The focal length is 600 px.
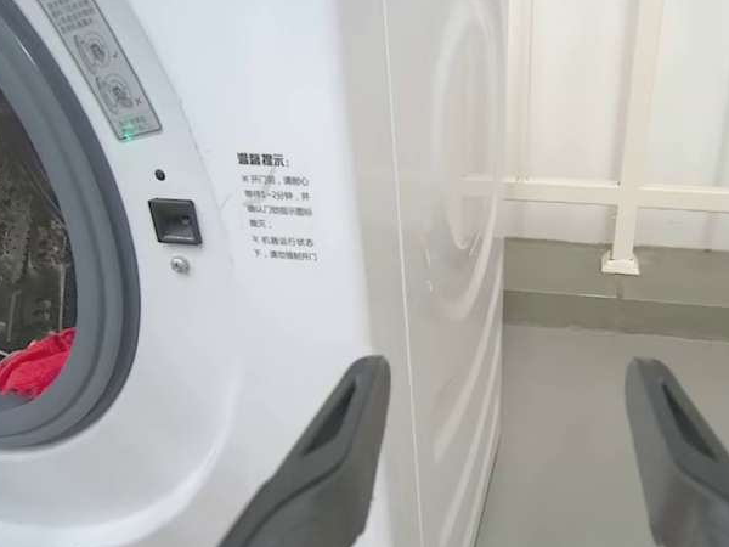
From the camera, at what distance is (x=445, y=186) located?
403mm

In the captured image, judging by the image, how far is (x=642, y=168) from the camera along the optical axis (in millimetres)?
1064

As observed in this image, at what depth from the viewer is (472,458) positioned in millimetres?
579

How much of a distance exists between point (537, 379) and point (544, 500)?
273mm

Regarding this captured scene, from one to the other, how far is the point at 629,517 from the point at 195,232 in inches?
24.90

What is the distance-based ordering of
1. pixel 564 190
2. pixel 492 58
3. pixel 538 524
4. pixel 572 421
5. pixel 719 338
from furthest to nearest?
1. pixel 564 190
2. pixel 719 338
3. pixel 572 421
4. pixel 538 524
5. pixel 492 58

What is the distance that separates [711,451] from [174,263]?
28.7 centimetres

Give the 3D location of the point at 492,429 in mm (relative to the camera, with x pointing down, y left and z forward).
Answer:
(198, -158, 725)

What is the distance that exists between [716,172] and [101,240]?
1181 millimetres

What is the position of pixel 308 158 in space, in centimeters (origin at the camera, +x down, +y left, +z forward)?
(-4.6, 2.2, 25.6)

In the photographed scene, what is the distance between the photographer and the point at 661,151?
1154 mm

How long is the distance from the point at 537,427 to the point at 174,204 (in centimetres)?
68.8

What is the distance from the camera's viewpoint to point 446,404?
44.5 cm

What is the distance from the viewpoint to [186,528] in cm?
38.2

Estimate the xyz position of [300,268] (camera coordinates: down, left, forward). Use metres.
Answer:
(-0.002, 0.028, 0.278)

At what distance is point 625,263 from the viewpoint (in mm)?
1126

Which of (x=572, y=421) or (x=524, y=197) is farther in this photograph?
(x=524, y=197)

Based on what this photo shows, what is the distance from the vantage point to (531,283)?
1.131 metres

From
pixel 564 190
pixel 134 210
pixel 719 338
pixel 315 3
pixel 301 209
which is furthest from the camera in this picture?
pixel 564 190

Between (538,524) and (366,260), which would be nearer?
(366,260)

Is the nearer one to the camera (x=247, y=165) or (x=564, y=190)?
(x=247, y=165)

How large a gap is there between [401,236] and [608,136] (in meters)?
1.000

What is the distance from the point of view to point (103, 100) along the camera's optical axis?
0.301 meters
